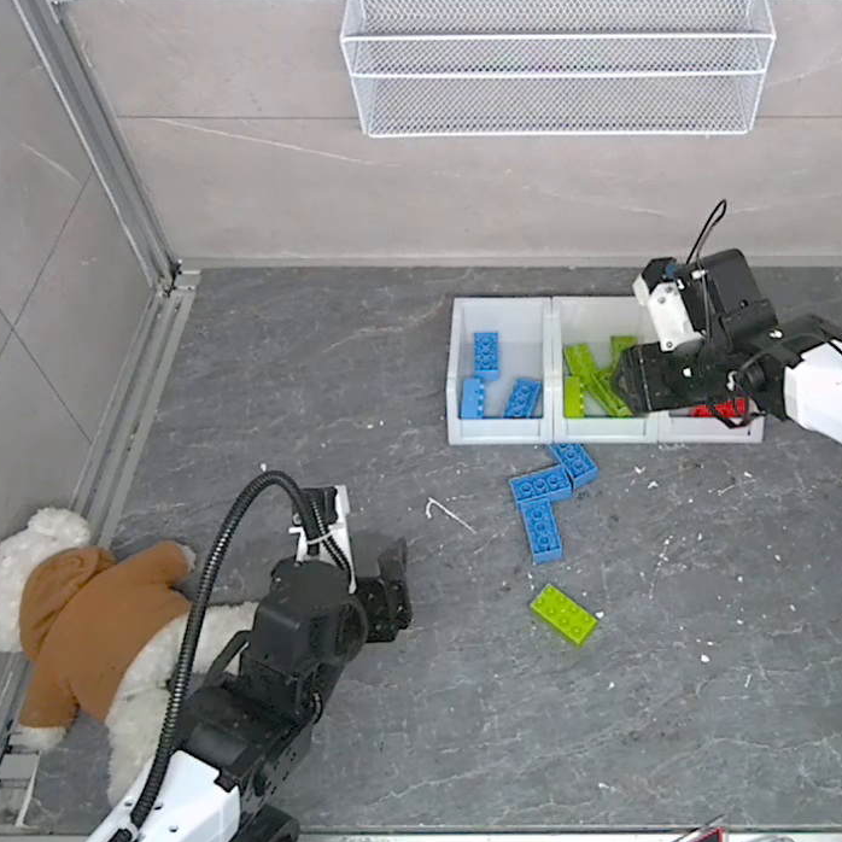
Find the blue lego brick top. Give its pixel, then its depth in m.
(580, 465), 1.005 m
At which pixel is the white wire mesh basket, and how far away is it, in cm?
(691, 66), 90.0 cm
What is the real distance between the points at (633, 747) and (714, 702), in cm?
9.1
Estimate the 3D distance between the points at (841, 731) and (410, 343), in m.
0.666
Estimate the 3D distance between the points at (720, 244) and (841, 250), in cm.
17.7
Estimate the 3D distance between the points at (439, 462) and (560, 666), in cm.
27.5
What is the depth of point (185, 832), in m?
0.533
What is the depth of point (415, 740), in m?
0.834
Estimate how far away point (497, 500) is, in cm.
100.1
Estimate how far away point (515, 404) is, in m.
1.056
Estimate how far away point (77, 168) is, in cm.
106.5
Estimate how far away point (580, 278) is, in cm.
121.8
